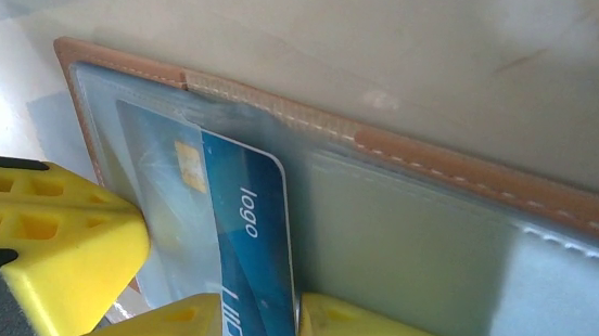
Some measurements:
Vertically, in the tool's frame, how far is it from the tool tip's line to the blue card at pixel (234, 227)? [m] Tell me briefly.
Target offset 0.019 meters up.
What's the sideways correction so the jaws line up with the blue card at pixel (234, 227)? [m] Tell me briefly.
From here, 0.006 meters to the left.
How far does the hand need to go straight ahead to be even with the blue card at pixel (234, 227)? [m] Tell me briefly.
0.006 meters from the fingertips.
